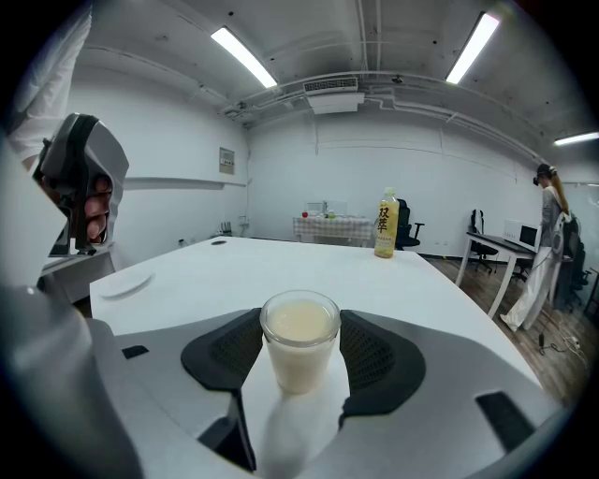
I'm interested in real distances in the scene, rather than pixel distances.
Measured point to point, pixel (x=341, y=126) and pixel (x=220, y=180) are 2.67 meters apart.
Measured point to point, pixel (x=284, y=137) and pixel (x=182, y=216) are 2.63 meters apart.
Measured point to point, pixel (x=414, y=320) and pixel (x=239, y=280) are 0.34 meters apart.
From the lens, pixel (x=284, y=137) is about 2.71 meters away.
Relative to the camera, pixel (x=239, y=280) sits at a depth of 0.29 meters.
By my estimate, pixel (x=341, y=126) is 2.32 meters from the camera.
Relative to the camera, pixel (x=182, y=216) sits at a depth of 1.96 meters.
